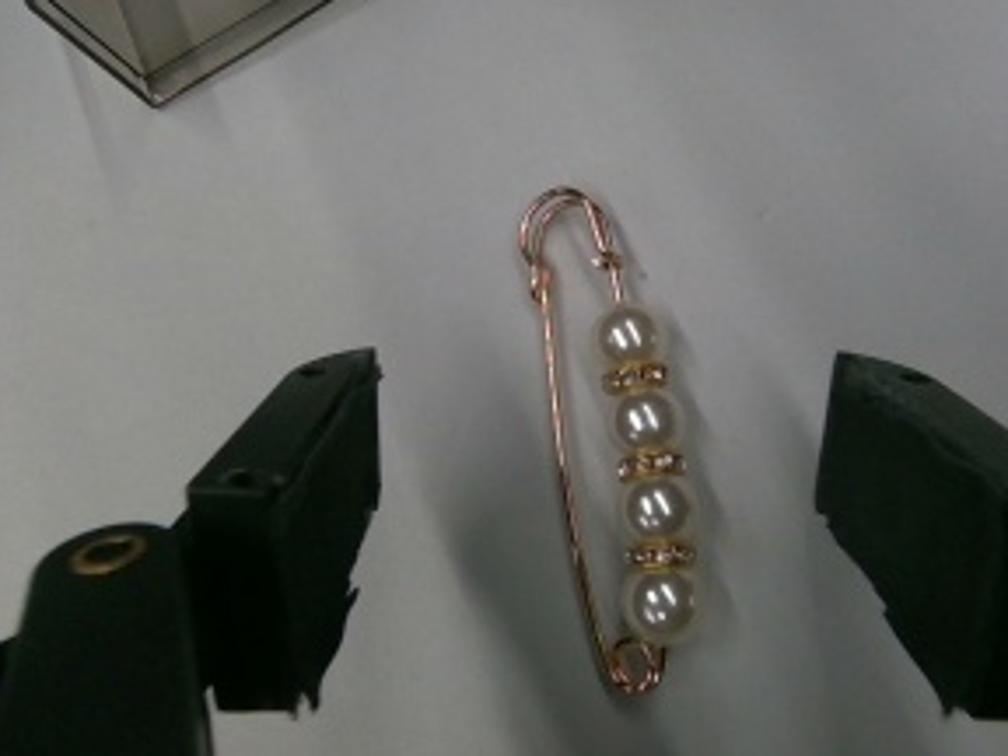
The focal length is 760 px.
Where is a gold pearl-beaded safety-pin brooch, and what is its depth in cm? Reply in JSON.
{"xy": [656, 498], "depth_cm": 11.0}
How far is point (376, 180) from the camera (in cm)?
13.8
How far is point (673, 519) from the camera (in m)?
0.109
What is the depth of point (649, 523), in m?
0.109
